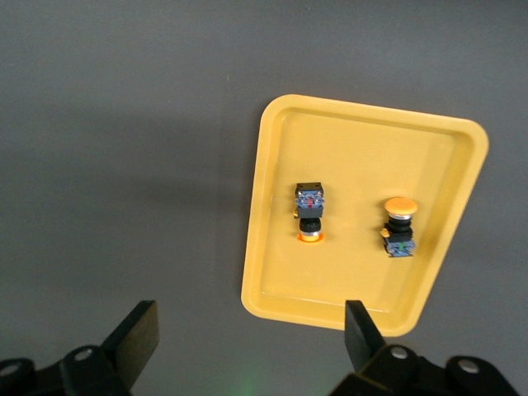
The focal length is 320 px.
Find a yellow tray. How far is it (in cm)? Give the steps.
Pixel: (371, 154)
Edges: (251, 202), (454, 232)
Size in pixels = sqrt((454 - 251)^2 + (232 - 202)^2) = 205 px
True size ≈ 26.4 cm
Depth = focal length * true size / size in pixels = 320 * 26.4 / 205 = 41.2 cm
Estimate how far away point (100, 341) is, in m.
0.58
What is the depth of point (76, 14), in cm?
37.4
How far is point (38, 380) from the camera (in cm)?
10.2
